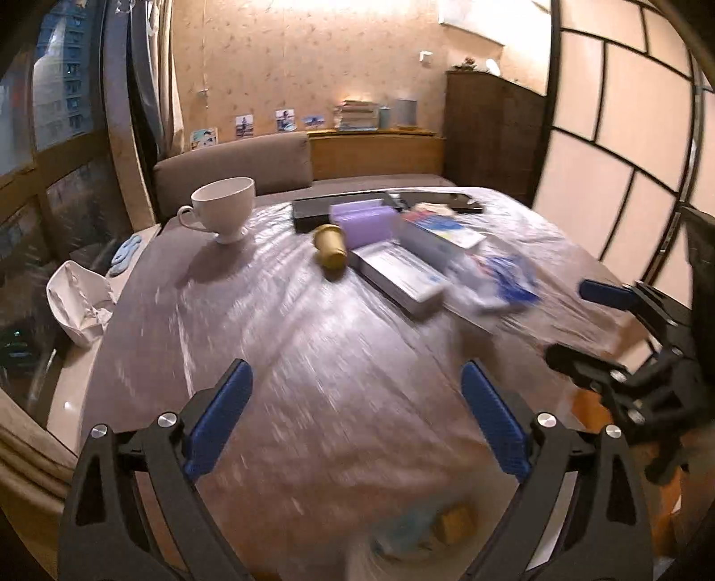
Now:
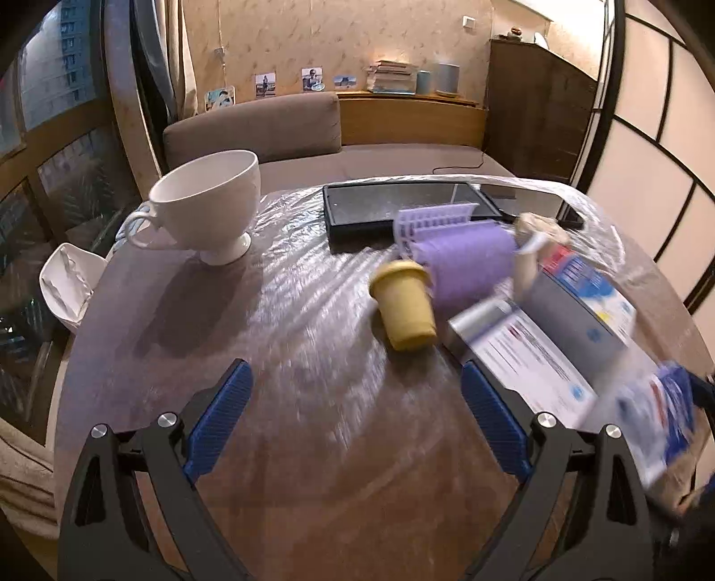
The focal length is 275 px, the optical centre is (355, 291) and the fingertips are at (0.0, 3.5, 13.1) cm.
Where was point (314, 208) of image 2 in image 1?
[286, 213]
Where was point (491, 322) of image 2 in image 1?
[377, 250]
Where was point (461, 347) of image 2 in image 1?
[360, 263]
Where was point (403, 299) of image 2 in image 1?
[326, 240]
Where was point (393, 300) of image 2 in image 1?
[321, 242]
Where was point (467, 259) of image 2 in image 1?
[366, 223]
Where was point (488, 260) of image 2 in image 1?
[379, 223]
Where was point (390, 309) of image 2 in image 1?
[320, 247]
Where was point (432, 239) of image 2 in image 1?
[345, 215]
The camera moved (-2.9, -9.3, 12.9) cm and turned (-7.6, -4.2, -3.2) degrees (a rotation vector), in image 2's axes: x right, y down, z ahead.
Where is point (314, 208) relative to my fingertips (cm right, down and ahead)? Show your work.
Match in image 1: (286, 213)
Lens distortion: too large to triangulate
Depth ≈ 24.1 cm
Right of the camera ≈ -3.8 cm
Down from the camera ≈ -7.6 cm
Offset = (right, down, depth) - fingertips = (-3.8, -7.6, 24.1) - (0.0, 3.5, 13.1) = (-3.8, -11.1, 11.0) cm
Would the fingertips close on that exact spot? no
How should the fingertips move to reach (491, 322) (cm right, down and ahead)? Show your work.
Match in image 1: (377, 250)
Lens distortion: small
Without the rotation = (377, 250) rotated by (7.6, 4.2, 3.2) degrees = (402, 213)
Disparity in y = 213 - 322 = -109 px
Pixels from centre = 213 - 291 = -78 px
Depth = (focal length × move down - pixels from centre × move ahead) / disparity = (275 × (-9.3) - (-78) × 12.9) / (-109) = (-2557.5 - (-1006.2)) / (-109) = -1551.3 / (-109) = 14.2 cm
Right of the camera ≈ 7.7 cm
Down from the camera ≈ 1.7 cm
Offset = (right, down, depth) - fingertips = (7.7, 1.7, 14.2) - (0.0, 3.5, 13.1) = (7.7, -1.8, 1.1) cm
Would the fingertips close on that exact spot? no
